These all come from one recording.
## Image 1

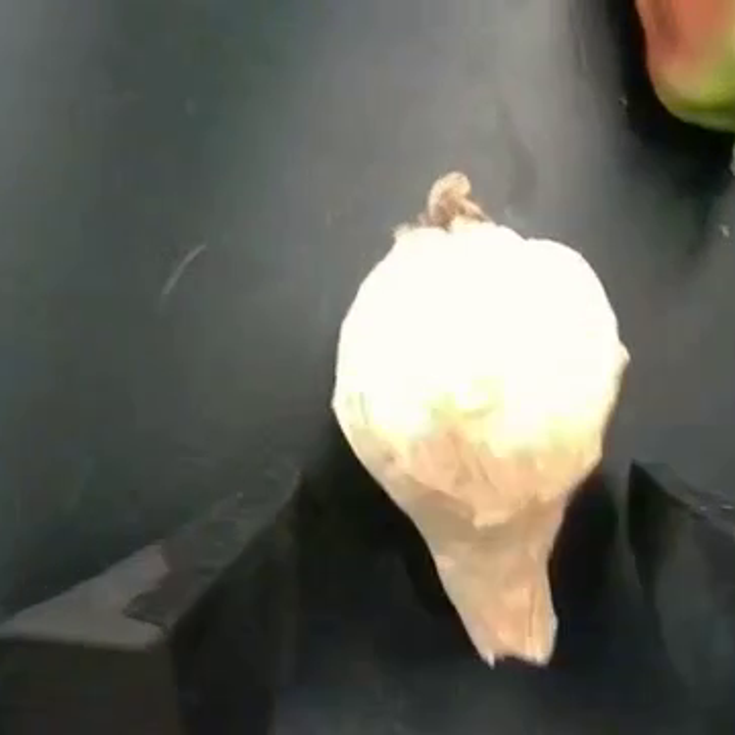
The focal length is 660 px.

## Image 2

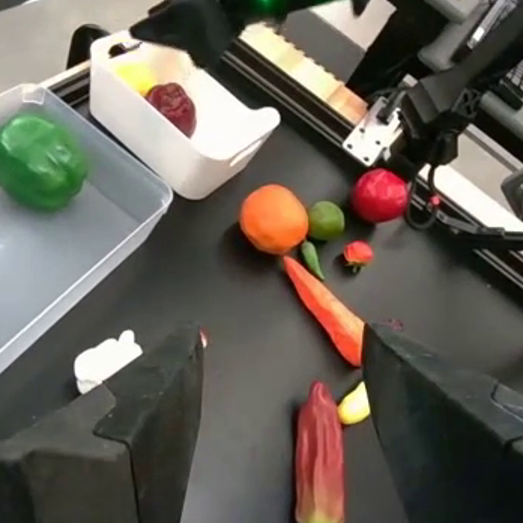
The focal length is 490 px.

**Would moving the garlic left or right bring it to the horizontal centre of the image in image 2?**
right

